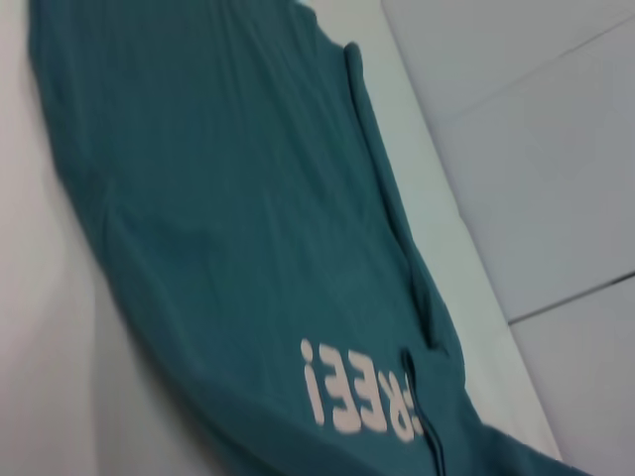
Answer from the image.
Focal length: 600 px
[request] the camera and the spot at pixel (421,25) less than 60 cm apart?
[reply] nope
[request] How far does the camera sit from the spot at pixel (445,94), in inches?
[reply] 44.0
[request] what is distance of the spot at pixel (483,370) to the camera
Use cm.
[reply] 70.3
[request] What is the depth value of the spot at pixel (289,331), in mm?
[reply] 360
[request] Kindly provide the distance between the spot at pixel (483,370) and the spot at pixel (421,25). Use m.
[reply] 0.747
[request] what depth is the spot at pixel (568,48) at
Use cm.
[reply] 101.8
